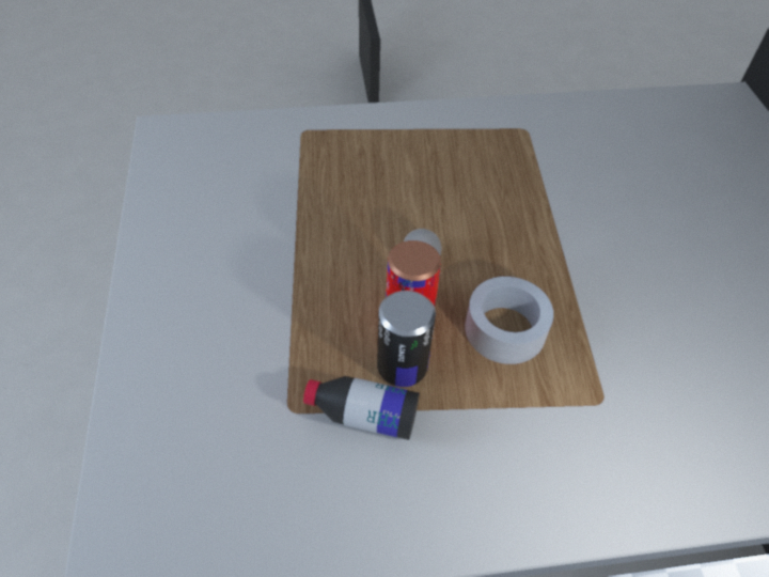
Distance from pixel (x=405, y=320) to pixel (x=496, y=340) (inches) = 5.7
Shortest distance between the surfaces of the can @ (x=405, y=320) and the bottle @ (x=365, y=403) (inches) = 0.8
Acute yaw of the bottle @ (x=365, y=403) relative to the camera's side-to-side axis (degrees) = 14
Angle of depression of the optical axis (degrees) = 51
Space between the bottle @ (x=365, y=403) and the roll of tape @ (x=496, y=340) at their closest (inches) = 4.6
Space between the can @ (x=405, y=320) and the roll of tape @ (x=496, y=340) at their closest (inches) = 2.6
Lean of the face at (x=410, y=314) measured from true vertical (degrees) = 90
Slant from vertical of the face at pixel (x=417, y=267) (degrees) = 90
